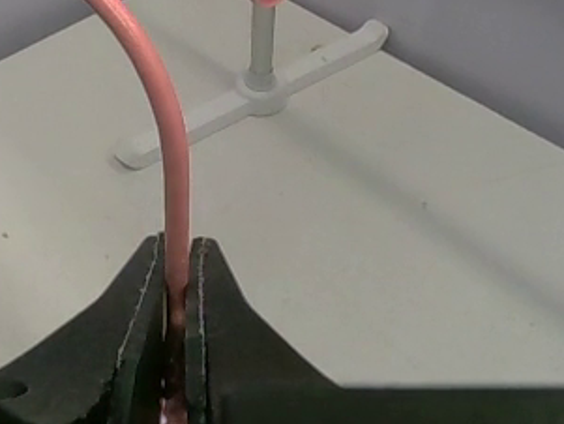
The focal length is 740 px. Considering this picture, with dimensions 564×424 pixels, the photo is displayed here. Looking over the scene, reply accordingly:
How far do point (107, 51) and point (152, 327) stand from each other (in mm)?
847

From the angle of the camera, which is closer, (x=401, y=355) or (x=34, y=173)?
(x=401, y=355)

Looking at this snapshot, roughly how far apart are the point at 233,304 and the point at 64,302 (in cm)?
57.3

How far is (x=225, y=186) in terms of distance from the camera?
2.449 feet

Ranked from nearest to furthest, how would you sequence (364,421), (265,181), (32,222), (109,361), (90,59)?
1. (364,421)
2. (109,361)
3. (32,222)
4. (265,181)
5. (90,59)

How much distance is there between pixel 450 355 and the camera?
2.062 feet

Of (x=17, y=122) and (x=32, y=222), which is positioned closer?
(x=32, y=222)

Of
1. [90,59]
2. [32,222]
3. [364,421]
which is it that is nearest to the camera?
[364,421]

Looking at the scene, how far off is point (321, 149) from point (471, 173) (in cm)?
15.4

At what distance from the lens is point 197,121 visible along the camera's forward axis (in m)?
0.783

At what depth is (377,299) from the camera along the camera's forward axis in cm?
66.3

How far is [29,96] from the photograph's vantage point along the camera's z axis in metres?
0.828

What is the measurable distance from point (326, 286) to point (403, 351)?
0.088 meters

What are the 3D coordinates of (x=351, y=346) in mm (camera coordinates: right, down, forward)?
(57, 111, 630)

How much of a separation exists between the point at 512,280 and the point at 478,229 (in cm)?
6.1

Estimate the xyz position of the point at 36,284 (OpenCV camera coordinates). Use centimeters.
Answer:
(-22.4, 6.6, 65.7)

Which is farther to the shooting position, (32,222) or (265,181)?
(265,181)

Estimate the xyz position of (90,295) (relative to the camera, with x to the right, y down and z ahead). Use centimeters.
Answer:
(-17.2, 7.5, 65.2)

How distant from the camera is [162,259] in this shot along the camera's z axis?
0.427 feet

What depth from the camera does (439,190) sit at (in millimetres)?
752

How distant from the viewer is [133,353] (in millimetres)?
87

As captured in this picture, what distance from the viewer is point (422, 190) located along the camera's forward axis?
752 mm

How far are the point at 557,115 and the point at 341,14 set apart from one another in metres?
0.298
